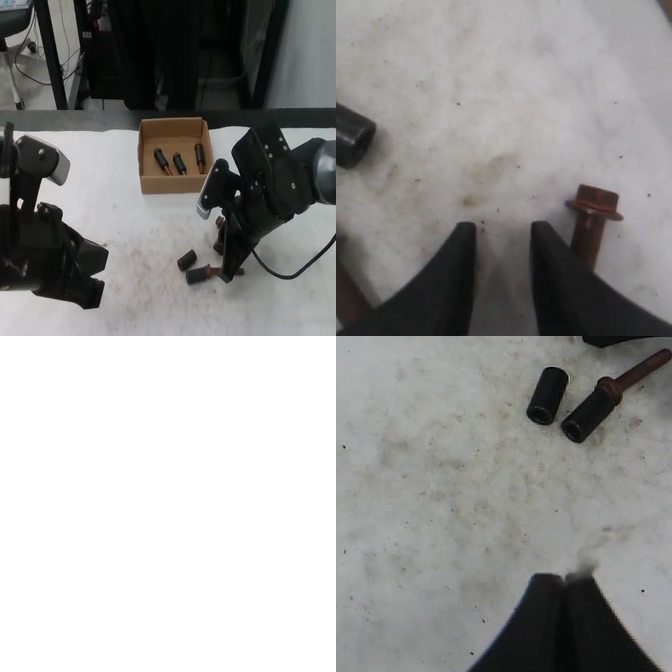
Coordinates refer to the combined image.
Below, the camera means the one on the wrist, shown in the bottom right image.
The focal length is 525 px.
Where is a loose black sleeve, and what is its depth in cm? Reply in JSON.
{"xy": [544, 397], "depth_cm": 31.9}
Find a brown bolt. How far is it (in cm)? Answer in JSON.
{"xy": [643, 367], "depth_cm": 36.1}
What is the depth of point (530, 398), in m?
0.334
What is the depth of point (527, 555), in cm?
29.1
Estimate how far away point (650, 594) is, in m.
0.302
